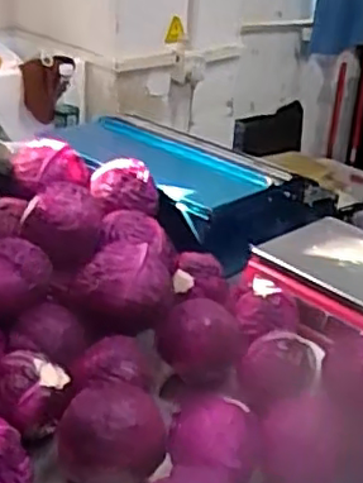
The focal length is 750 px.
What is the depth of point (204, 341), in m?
1.052
